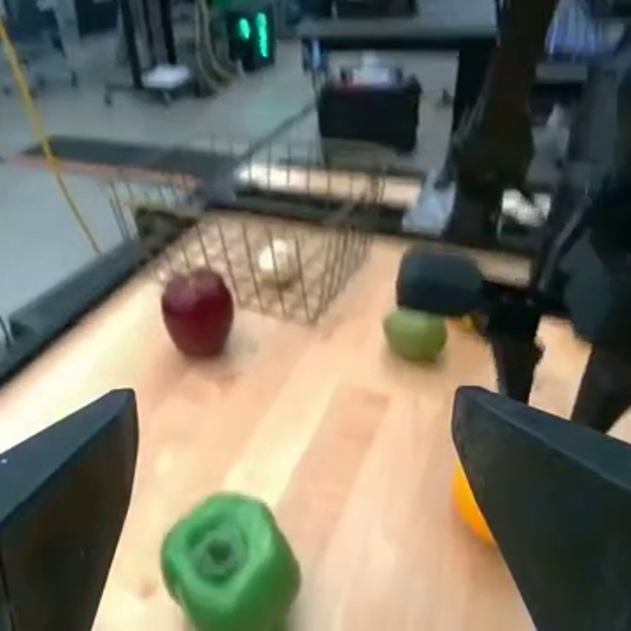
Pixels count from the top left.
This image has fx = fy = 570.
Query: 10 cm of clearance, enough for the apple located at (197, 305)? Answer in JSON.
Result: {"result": true}
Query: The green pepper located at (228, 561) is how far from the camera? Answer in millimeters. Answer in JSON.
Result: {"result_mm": 311}
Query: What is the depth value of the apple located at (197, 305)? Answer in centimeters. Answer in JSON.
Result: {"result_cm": 53.2}
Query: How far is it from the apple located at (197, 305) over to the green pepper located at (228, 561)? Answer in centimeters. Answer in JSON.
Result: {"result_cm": 26.7}
